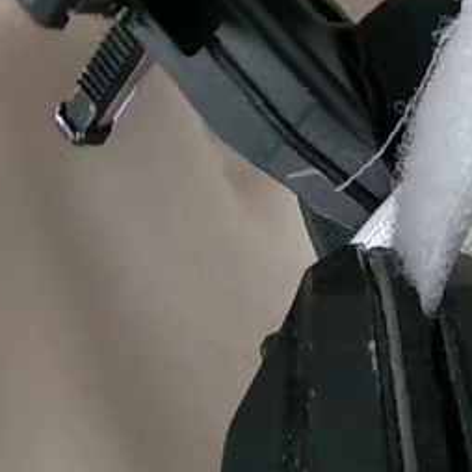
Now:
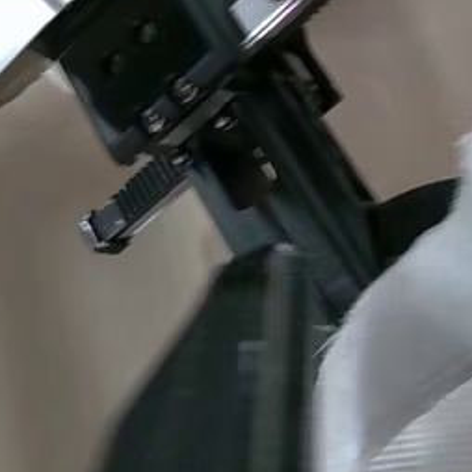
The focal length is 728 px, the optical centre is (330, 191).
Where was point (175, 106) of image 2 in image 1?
out of view
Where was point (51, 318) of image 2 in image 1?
[72, 222]
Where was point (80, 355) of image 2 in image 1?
[105, 254]
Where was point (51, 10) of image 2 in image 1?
out of view
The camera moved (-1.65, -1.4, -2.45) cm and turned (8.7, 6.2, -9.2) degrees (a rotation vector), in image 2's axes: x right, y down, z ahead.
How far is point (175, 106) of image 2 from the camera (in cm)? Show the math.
Match in image 1: out of view, so can't triangulate
Depth ≈ 15.3 cm
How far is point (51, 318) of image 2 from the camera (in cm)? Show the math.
Match in image 1: (72, 222)
Lens distortion: small
Without the rotation = (72, 222) rotated by (-8.7, -6.2, 9.2) degrees = (-36, 287)
Disparity in x = -36 - 51 = -87 px
Pixels from centre = -36 - 330 = -366 px
Depth = (focal length × move right - pixels from centre × move ahead) / disparity = (728 × (-1.65) - (-366) × (-2.45)) / (-87) = (-1201.2 - 896.7) / (-87) = -2097.9 / (-87) = 24.1 cm
